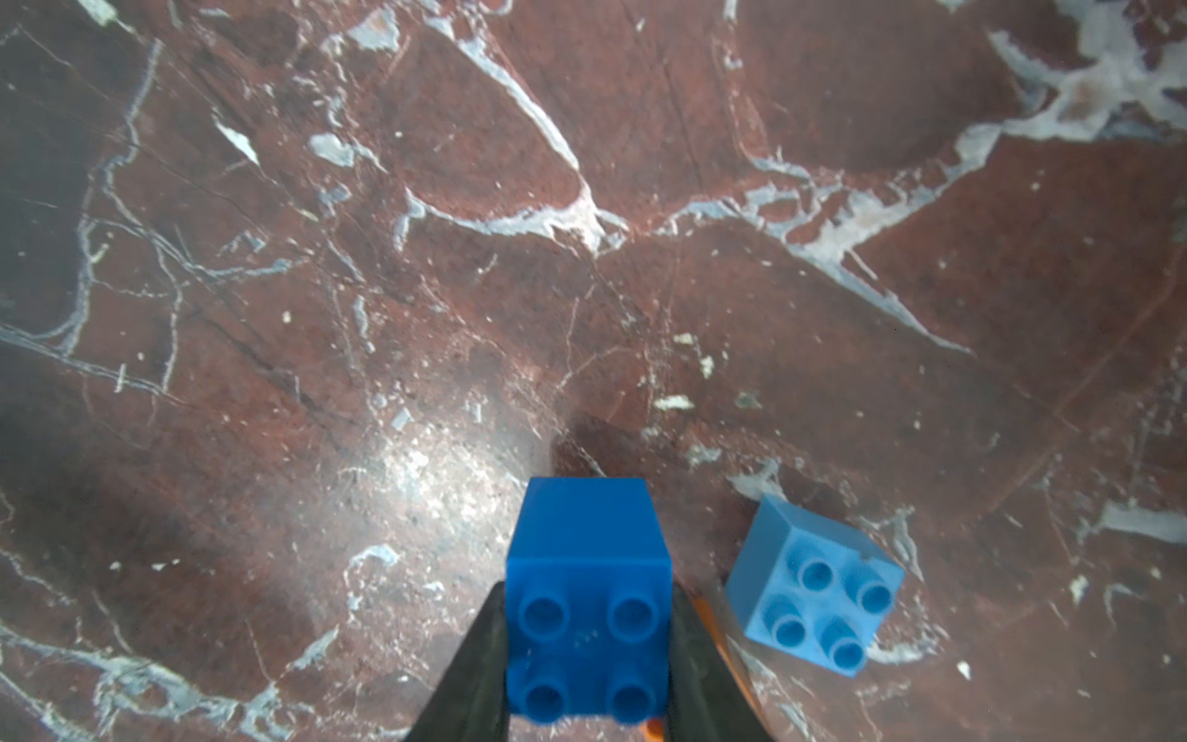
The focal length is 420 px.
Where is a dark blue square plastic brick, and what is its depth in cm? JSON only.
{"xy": [587, 554], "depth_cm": 8.0}
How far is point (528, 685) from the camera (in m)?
0.08
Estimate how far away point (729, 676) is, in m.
0.07
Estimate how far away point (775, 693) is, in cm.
13.6
